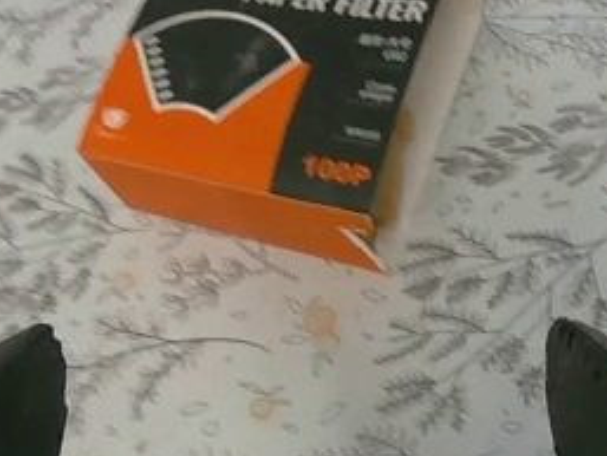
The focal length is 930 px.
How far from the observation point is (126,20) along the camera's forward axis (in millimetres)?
479

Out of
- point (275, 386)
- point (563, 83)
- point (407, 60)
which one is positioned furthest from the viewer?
point (563, 83)

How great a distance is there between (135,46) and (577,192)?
0.632 ft

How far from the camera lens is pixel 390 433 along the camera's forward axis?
1.166 ft

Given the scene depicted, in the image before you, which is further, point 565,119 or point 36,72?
point 36,72

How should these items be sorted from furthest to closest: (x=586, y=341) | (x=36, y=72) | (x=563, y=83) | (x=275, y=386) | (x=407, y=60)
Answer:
(x=36, y=72) → (x=563, y=83) → (x=275, y=386) → (x=407, y=60) → (x=586, y=341)

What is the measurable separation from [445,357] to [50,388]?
244 mm

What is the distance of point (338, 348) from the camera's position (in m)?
0.38

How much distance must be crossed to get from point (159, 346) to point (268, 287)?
0.173 feet

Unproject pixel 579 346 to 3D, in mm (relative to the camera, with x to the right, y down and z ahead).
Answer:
(39, 17, 131)

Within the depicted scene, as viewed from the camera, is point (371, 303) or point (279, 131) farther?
point (371, 303)

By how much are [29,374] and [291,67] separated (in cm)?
25.0

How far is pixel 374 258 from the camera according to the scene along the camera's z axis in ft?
1.22

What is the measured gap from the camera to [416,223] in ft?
1.28

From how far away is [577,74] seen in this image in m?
0.40

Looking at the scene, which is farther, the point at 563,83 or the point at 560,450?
the point at 563,83

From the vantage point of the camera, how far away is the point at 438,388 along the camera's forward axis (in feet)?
1.17

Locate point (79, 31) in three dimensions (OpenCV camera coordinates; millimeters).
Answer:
(-117, -102, 484)

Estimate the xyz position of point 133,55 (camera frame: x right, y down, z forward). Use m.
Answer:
(-0.071, -0.072, 0.387)

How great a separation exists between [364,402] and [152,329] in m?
0.10

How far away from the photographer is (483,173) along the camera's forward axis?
0.39 meters

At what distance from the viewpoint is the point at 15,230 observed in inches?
17.35

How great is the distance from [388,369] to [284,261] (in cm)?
6.7
